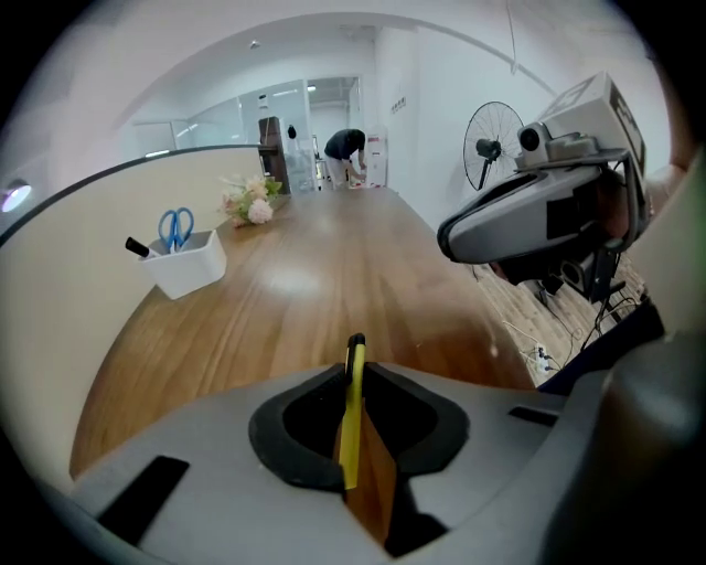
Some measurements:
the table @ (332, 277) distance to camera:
225 millimeters
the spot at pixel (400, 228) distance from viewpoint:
337 millimeters
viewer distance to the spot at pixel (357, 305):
187 millimeters
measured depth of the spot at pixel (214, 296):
203 millimeters
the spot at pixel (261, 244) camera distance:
313 millimeters
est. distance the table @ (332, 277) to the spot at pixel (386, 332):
106 millimeters
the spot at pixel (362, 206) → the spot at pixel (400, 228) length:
181 millimeters
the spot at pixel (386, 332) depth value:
160 millimeters
